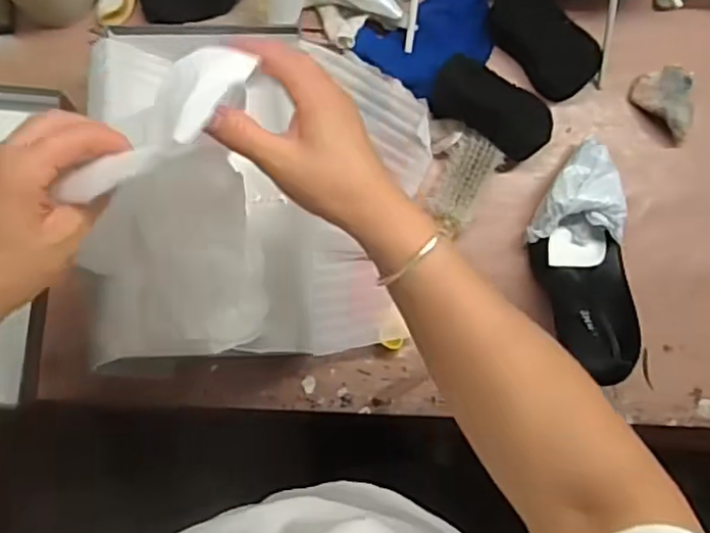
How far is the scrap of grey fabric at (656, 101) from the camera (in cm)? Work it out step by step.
Edges: (672, 66), (672, 145)
Actual size ≈ 8.2 cm
Size in the image = 145 − 66 = 79 px
Focal length ≈ 670 px
Distance from the camera = focal length × actual size / size in the image = 670 × 8.2 / 79 = 69.5 cm
